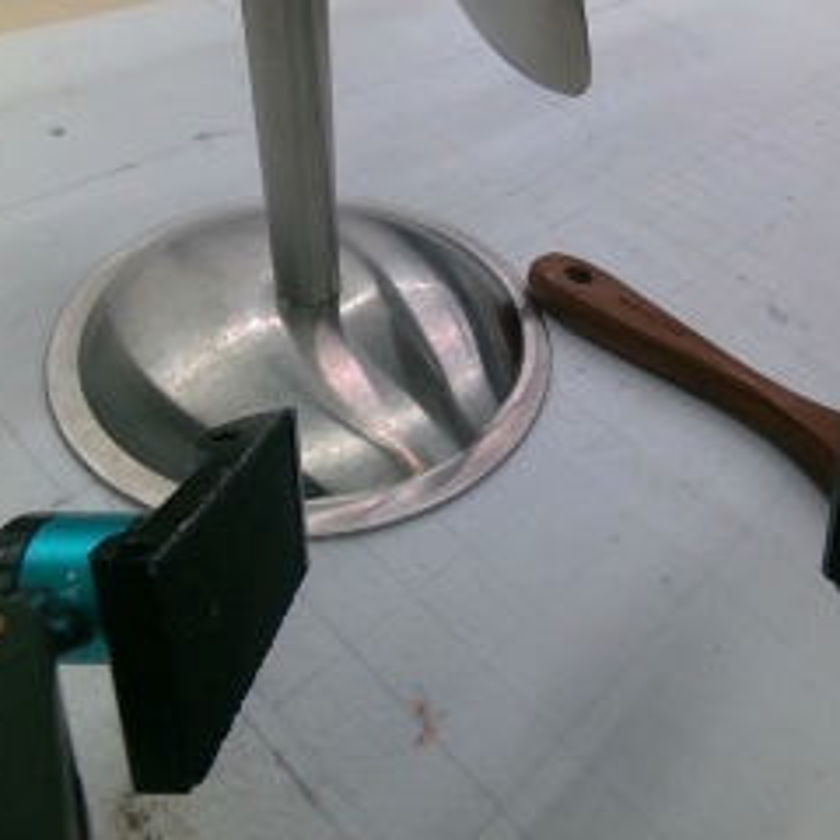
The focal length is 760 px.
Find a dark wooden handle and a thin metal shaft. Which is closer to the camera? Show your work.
Dark wooden handle: at (579, 292), depth ≈ 24.5 cm
Thin metal shaft: at (285, 82), depth ≈ 17.2 cm
Depths: 17.2 < 24.5
Answer: thin metal shaft
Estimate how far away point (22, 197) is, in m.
0.27
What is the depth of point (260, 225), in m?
0.27
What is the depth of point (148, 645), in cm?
6.8
